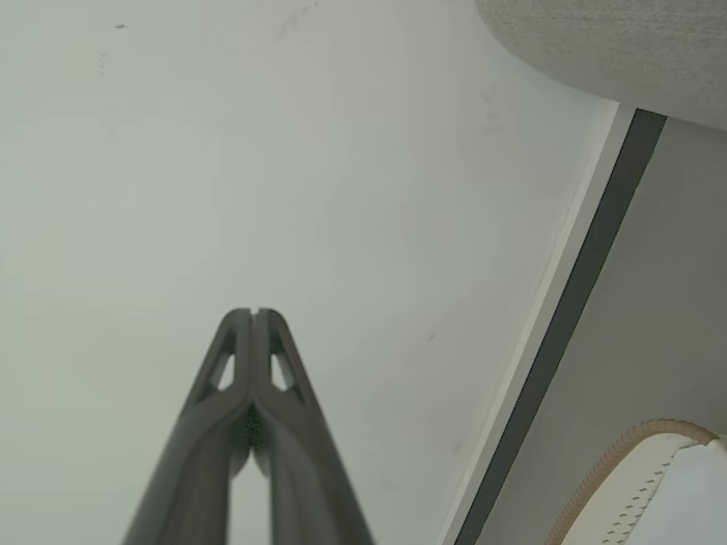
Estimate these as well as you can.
Check if point (689,233) is closer to camera than the basket at (625,458). Write 1 for yes and 0 for no.
Answer: 0
Depth estimate for point (675,52), please. A rough figure will do.
Answer: Close to 10 inches.
Need the farther of point (480,217) and point (597,4) from the camera.
Answer: That would be point (480,217).
Is it more than 60 inches from the camera to point (597,260)? Write 1 for yes and 0 for no.
Answer: 0
Tell me the distance from the camera to point (373,81). A rough figure will do.
Answer: It's 21 inches away.
Could you estimate how far point (395,485) is from the camera? A rough figure will do.
Answer: That's 33 inches.
